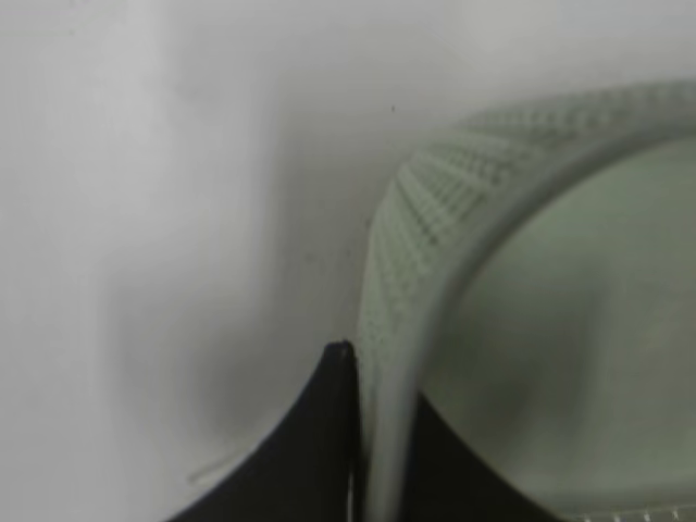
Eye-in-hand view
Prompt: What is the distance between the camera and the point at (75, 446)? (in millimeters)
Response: around 173 millimeters

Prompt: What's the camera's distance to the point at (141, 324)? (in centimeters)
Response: around 16.5 centimeters

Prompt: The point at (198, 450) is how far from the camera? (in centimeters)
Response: around 18.0 centimeters

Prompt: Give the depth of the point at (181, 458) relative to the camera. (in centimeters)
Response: around 18.0 centimeters

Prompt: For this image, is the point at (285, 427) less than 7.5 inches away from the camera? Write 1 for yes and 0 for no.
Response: 1

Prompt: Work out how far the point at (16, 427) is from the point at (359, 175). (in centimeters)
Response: around 13.3 centimeters

